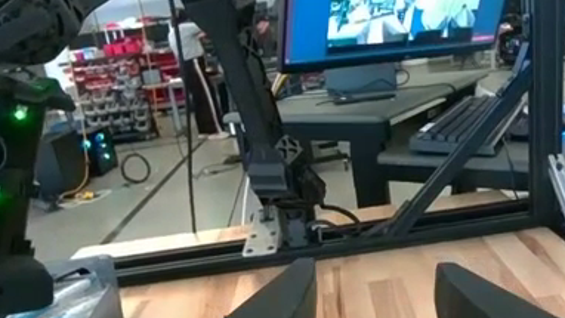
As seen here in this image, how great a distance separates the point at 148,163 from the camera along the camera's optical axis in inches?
188.77

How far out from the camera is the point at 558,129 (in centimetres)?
62.1

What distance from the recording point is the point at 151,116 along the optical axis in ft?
17.202

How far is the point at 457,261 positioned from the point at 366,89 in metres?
0.665

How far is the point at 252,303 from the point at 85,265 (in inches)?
24.32

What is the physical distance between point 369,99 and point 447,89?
7.94 inches

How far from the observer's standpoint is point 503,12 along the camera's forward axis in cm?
126.9

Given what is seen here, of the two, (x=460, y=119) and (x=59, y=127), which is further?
(x=59, y=127)

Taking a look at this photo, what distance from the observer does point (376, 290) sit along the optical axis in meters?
0.570

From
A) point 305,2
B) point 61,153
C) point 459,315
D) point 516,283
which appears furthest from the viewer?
point 61,153

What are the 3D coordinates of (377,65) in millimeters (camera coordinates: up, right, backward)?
(227, 236, -1175)

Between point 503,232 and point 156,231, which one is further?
point 156,231

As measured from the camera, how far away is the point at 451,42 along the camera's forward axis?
3.930ft

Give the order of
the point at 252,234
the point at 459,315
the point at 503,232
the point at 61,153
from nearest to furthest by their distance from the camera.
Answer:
the point at 459,315 < the point at 503,232 < the point at 252,234 < the point at 61,153

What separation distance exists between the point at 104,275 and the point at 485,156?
2.090ft

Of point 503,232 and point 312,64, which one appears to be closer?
point 503,232

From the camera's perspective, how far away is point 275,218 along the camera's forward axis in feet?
2.286

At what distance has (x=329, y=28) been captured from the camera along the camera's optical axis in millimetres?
989

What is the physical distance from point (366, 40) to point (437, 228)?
52.2 centimetres

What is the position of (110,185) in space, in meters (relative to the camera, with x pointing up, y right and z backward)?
(-0.248, -1.528, -4.462)

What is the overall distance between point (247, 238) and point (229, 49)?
29.9 centimetres

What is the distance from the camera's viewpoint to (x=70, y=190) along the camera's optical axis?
4.213 metres

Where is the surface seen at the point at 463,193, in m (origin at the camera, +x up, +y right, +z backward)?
(-0.061, 0.329, -0.837)
